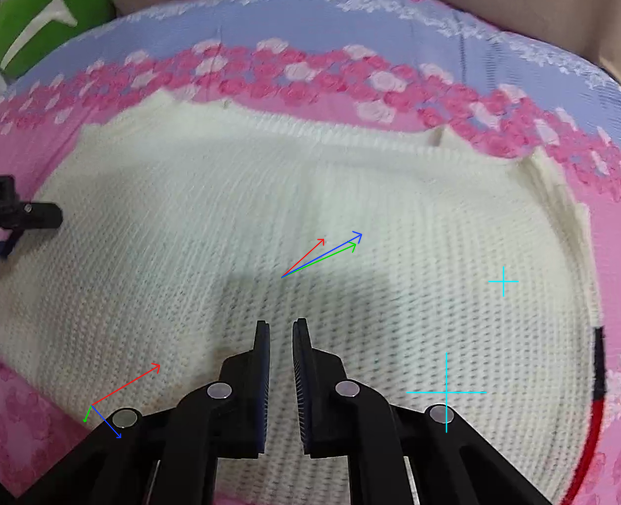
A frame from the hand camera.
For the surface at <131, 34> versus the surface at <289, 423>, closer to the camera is the surface at <289, 423>.
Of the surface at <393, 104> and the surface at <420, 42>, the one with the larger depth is the surface at <420, 42>.
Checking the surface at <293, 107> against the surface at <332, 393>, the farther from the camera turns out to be the surface at <293, 107>.
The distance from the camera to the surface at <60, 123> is 0.274 metres.
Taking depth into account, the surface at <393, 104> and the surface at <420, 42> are 0.156 metres apart.
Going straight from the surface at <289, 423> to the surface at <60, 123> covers 0.425 metres.
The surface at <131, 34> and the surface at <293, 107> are 0.367 metres apart.
